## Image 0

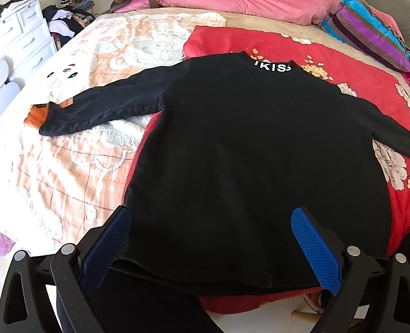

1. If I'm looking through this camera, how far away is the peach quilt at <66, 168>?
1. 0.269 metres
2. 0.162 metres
1. 0.269 metres
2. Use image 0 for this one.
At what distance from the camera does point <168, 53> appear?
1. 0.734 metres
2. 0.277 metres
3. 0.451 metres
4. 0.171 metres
3. 0.451 metres
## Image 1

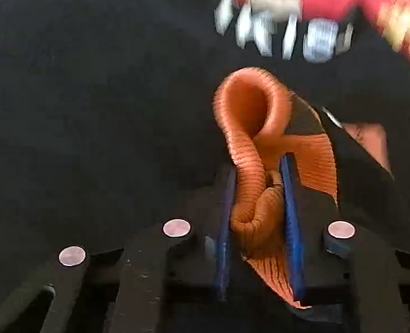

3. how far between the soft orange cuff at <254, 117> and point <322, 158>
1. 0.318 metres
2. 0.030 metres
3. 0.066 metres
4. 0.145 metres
2. 0.030 metres
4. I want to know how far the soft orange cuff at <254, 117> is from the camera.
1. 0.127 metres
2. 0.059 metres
1. 0.127 metres
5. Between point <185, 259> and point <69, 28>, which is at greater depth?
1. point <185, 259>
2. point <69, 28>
2. point <69, 28>
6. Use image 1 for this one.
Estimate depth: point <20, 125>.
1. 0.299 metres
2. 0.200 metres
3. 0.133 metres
3. 0.133 metres
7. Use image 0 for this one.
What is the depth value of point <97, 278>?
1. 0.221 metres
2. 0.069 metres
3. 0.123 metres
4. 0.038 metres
2. 0.069 metres
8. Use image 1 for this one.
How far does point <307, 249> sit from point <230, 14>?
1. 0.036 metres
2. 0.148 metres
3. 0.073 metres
2. 0.148 metres
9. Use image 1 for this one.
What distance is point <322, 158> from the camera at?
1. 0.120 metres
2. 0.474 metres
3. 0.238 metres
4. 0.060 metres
1. 0.120 metres
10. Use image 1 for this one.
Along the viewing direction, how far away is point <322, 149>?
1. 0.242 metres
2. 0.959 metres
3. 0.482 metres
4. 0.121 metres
4. 0.121 metres
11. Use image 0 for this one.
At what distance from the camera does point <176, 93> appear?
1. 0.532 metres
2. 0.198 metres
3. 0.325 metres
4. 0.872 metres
3. 0.325 metres
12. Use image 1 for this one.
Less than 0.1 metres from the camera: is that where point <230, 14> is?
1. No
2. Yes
1. No
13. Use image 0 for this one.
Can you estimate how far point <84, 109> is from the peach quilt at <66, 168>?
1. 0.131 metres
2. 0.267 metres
1. 0.131 metres
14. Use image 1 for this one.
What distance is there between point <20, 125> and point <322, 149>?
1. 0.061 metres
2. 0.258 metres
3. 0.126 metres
3. 0.126 metres
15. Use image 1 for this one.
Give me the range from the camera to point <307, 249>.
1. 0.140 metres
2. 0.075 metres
2. 0.075 metres
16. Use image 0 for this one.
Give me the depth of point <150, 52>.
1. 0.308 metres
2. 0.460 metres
2. 0.460 metres
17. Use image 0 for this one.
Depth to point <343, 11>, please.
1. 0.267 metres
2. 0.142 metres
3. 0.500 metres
3. 0.500 metres
